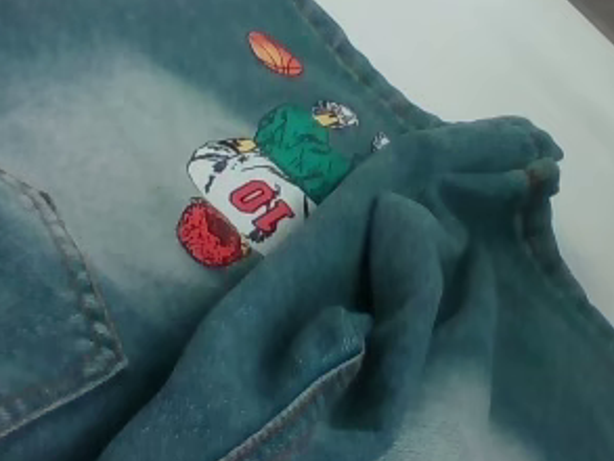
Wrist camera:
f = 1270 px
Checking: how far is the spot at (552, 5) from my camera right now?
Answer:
Around 83.8 centimeters
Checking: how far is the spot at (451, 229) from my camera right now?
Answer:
Around 46.2 centimeters
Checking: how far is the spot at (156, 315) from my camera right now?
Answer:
Around 37.5 centimeters
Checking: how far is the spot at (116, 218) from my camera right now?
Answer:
Around 39.8 centimeters
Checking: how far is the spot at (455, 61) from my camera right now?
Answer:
Around 66.7 centimeters
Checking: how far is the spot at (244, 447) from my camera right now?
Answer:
Around 30.6 centimeters
